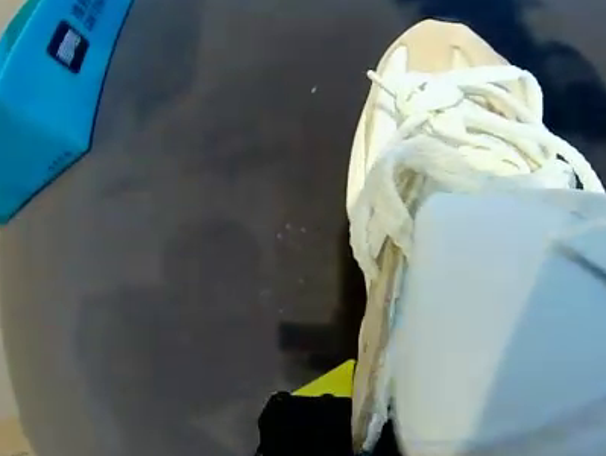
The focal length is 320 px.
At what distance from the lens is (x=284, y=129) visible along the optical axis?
0.21 m

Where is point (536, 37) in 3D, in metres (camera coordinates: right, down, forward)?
(0.173, -0.156, 0.169)

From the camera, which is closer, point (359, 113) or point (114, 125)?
point (359, 113)

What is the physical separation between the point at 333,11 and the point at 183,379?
30.6cm

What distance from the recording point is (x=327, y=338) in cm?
17.9

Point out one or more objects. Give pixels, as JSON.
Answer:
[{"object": "white tongue", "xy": [570, 339]}, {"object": "laces", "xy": [448, 133]}]

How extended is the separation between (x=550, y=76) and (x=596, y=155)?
6.8 centimetres

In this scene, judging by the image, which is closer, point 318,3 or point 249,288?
point 249,288

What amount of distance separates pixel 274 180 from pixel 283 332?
9.5cm

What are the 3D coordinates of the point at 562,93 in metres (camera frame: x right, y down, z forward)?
(0.178, -0.101, 0.158)

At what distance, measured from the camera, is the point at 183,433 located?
19.8cm

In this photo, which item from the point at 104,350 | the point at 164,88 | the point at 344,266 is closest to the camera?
the point at 344,266

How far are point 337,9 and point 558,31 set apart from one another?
0.19m

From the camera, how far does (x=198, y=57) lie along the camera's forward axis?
0.26 meters

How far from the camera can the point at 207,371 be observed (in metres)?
0.20

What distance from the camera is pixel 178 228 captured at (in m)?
0.22

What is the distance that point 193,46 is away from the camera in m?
0.26

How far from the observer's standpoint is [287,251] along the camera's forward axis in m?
0.20
